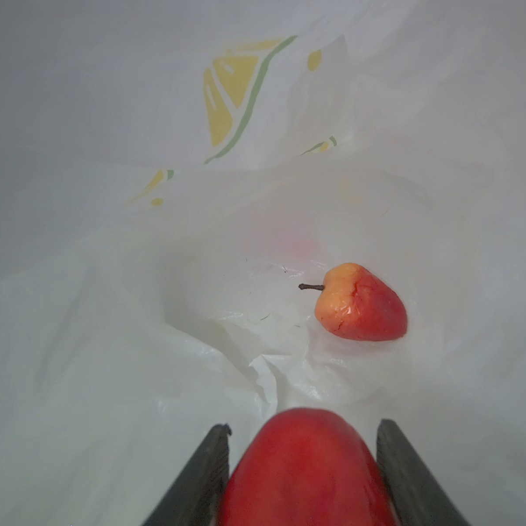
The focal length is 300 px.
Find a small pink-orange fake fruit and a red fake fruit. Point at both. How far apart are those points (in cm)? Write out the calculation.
Small pink-orange fake fruit: at (359, 303), depth ≈ 22.2 cm
Red fake fruit: at (302, 474), depth ≈ 7.2 cm
Gap across the image ≈ 6.0 cm
Depth gap = 22.2 − 7.2 = 15.0 cm
Straight-line distance = √(gap across the image² + depth gap²) = √(6.0² + 15.0²) = 16.2 cm
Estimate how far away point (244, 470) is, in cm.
7.7
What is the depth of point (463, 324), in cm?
23.3
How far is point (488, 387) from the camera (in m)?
0.206
